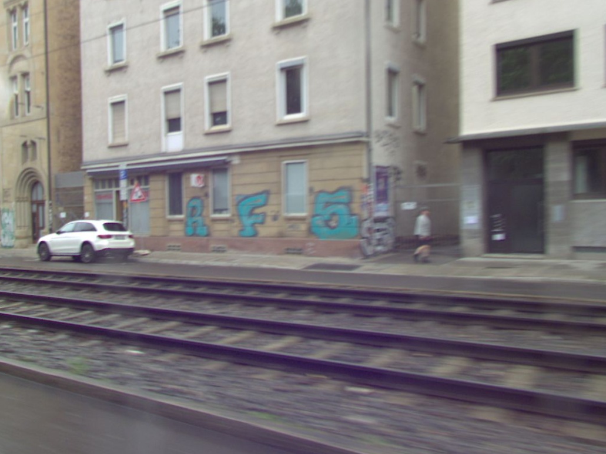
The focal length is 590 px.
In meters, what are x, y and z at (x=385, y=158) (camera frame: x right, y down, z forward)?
(2.90, -2.39, 21.66)

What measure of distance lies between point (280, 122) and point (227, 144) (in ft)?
8.31

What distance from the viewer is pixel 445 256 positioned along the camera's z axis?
21.1 metres

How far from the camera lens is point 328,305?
927 cm

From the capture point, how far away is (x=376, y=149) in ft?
69.1

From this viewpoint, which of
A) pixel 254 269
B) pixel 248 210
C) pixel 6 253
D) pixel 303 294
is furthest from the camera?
pixel 6 253

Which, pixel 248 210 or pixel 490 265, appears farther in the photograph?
pixel 248 210

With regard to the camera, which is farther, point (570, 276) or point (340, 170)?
point (340, 170)

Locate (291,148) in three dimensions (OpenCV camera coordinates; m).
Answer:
(-0.43, -2.71, 21.07)

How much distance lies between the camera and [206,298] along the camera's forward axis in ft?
34.4

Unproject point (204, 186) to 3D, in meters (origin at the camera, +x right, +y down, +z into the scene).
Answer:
(-3.94, -1.57, 23.25)

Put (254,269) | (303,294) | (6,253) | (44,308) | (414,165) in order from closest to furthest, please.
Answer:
1. (44,308)
2. (303,294)
3. (254,269)
4. (414,165)
5. (6,253)

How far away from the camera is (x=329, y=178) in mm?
20439

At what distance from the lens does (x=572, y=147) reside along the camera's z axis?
18555mm

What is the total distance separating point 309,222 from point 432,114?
835 cm

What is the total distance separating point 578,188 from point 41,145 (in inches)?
945

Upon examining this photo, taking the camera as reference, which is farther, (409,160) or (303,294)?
(409,160)

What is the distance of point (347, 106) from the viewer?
20.0 metres

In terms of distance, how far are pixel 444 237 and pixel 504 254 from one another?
6.70m

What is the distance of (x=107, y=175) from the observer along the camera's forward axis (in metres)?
25.9

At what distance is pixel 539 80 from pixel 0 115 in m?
26.6

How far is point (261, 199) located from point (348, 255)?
401 cm

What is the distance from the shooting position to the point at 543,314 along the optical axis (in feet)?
30.2
